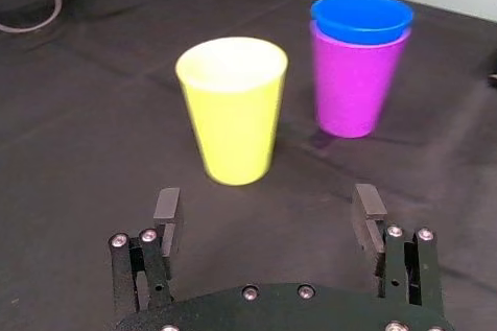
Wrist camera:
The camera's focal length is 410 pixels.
Input: Say which is more distant from the camera: the yellow-green cup seen at (234, 109) or the blue cup seen at (362, 19).
Output: I think the blue cup.
Input: Can I get the width of the yellow-green cup seen at (234, 109)?
Output: Around 5.5 cm across.
Input: What's the physical length of the yellow-green cup seen at (234, 109)?
Output: I'd guess 9.6 cm.
Input: how far away is the purple cup seen at (354, 84) from the camera in this shot
Output: 26.9 cm.
